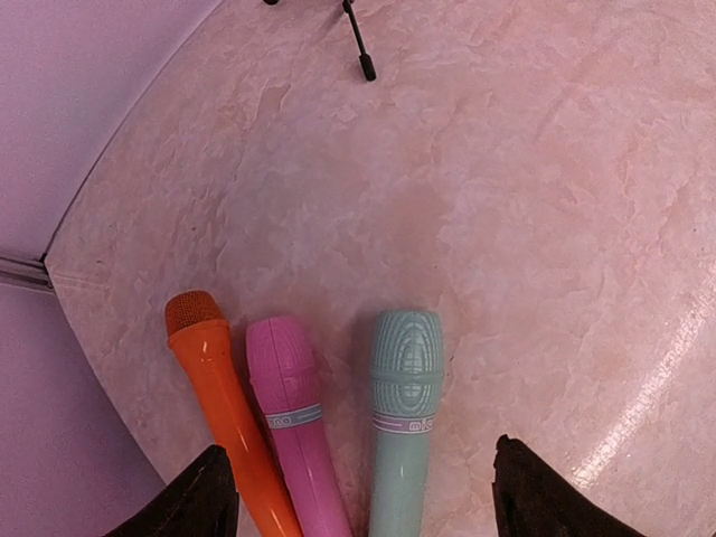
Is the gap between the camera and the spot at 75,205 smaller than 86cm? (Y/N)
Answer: Y
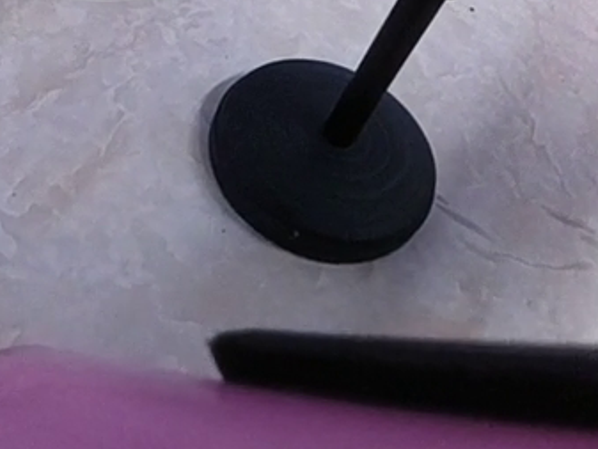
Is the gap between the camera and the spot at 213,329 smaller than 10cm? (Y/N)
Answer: N
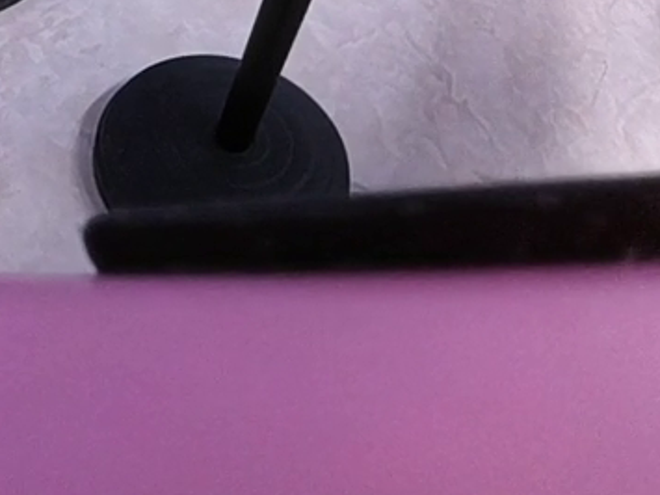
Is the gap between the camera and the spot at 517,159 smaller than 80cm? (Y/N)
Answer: Y
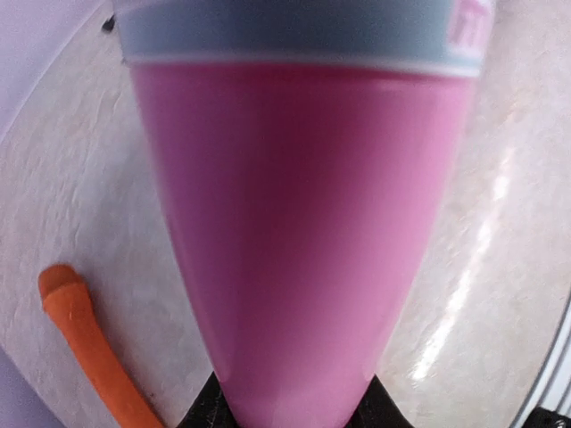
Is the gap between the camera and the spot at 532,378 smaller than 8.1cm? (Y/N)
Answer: N
